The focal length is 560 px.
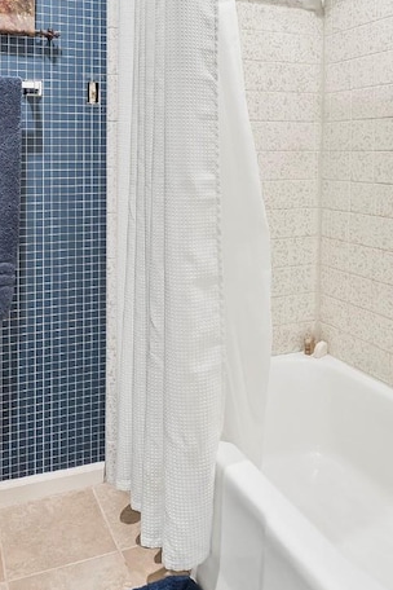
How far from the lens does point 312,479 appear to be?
2039 mm

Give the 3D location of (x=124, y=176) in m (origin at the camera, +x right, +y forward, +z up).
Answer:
(-0.24, 1.77, 0.39)

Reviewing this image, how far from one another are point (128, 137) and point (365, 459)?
1294 mm

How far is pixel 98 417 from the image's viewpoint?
6.83 feet

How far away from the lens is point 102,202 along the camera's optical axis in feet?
6.26

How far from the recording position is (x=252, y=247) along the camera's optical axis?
1457mm

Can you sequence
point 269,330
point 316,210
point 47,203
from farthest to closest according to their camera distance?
point 316,210
point 47,203
point 269,330

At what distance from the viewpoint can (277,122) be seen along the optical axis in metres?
2.01

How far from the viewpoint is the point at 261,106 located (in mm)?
1975

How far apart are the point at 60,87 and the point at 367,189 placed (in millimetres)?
1103

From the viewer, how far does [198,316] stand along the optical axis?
4.63 feet

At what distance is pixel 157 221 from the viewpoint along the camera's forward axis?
1.46 m

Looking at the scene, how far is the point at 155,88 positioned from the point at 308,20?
35.7 inches

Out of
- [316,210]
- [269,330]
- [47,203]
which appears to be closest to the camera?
[269,330]

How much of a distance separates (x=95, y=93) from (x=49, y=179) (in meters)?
0.34

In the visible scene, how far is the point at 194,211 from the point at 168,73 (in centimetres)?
36

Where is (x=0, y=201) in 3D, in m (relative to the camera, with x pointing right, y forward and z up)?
(-0.60, 1.64, 0.29)

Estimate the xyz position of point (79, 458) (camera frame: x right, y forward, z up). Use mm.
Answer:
(-424, 2080, -561)

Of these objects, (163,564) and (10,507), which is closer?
(163,564)

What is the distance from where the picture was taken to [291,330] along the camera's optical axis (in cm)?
222

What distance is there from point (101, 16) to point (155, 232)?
861mm

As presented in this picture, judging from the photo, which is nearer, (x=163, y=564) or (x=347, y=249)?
(x=163, y=564)
